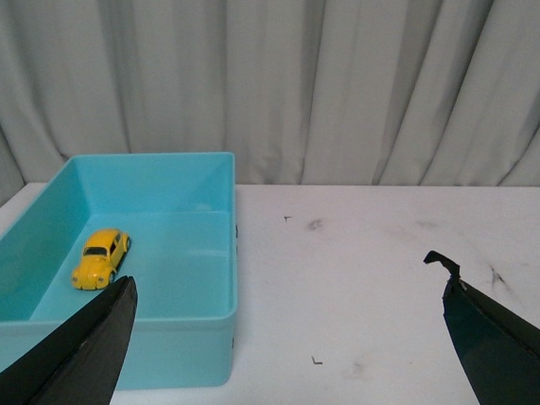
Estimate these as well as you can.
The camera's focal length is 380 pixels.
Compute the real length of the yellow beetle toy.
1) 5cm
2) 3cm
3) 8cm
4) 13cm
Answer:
3
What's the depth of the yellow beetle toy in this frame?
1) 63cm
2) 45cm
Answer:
2
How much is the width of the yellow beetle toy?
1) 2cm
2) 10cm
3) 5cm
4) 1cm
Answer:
3
